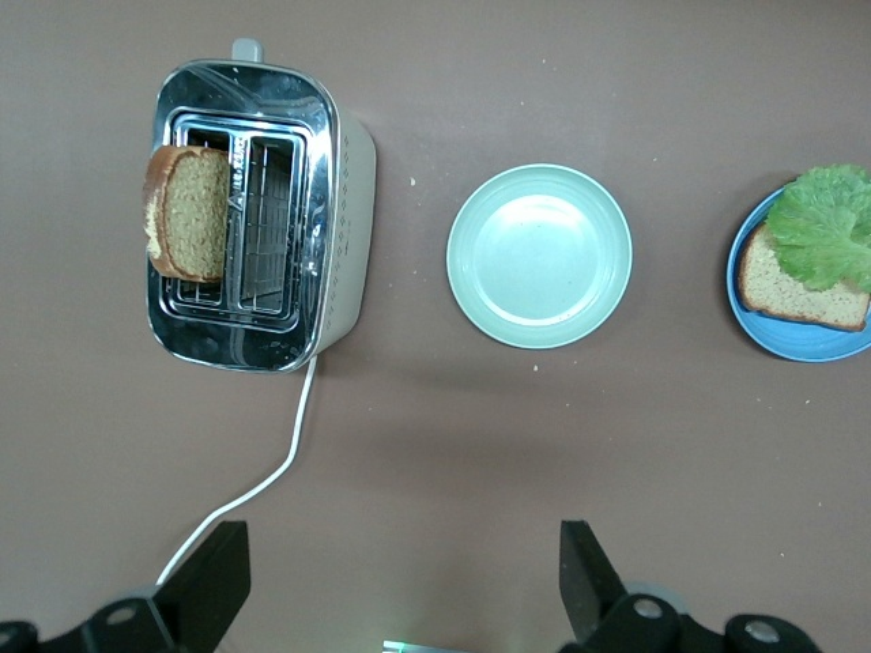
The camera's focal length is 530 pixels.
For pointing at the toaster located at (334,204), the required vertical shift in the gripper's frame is up.
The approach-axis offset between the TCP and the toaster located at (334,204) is 27 cm.
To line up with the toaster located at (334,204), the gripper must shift left.
